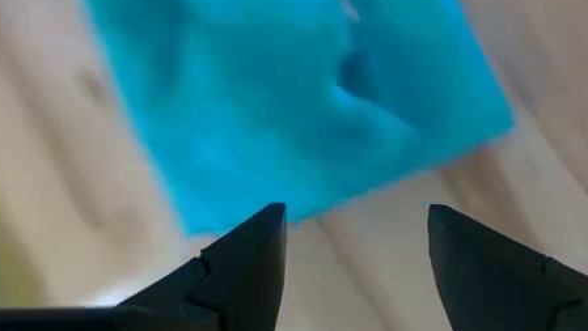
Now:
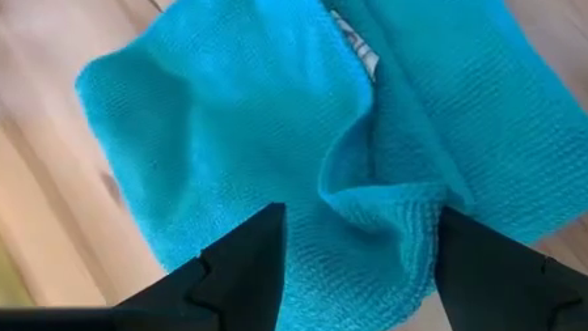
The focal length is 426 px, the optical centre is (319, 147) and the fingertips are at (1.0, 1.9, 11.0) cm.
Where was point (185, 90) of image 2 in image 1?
[188, 12]
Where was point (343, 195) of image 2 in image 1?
[325, 111]
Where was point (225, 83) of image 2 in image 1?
[227, 12]
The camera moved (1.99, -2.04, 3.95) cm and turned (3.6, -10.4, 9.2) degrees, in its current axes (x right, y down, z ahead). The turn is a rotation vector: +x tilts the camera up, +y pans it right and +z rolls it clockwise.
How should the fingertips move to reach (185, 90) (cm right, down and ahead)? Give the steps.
Same point in image 1: (188, 12)
Lens distortion: small
Corrected for the turn = (188, 12) rotated by (-3.6, 10.4, -9.2) degrees = (254, 61)
Shift in x = 254 - 185 = 69 px
Pixels from centre = 254 - 319 = -65 px
Depth = (focal length × move right - pixels from centre × move ahead) / shift = (426 × 1.99 - (-65) × 3.95) / 69 = (847.74 - (-256.75)) / 69 = 1104.49 / 69 = 16.0 cm
Right of the camera = (x - centre x) × depth / focal length = (185 - 319) × 16.0 / 426 = -5.0 cm
Down from the camera = (y - centre y) × depth / focal length = (90 - 147) × 16.0 / 426 = -2.1 cm
From the fingertips = (right, down, depth) - fingertips = (-5.0, -2.1, 16.0) - (1.0, 1.9, 11.0) = (-6.0, -4.0, 5.0) cm
If I closed now, would that point be between the fingertips? no
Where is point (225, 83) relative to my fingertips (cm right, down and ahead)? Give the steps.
Same point in image 1: (227, 12)
Lens distortion: small
Corrected for the turn = (227, 12) rotated by (-3.6, 10.4, -9.2) degrees = (289, 54)
Shift in x = 289 - 225 = 64 px
Pixels from centre = 289 - 319 = -30 px
Depth = (focal length × move right - pixels from centre × move ahead) / shift = (426 × 1.99 - (-30) × 3.95) / 64 = (847.74 - (-118.5)) / 64 = 966.24 / 64 = 15.1 cm
Right of the camera = (x - centre x) × depth / focal length = (225 - 319) × 15.1 / 426 = -3.3 cm
Down from the camera = (y - centre y) × depth / focal length = (83 - 147) × 15.1 / 426 = -2.3 cm
From the fingertips = (right, down, depth) - fingertips = (-3.3, -2.3, 15.1) - (1.0, 1.9, 11.0) = (-4.3, -4.2, 4.1) cm
If I closed now, would that point be between the fingertips? no
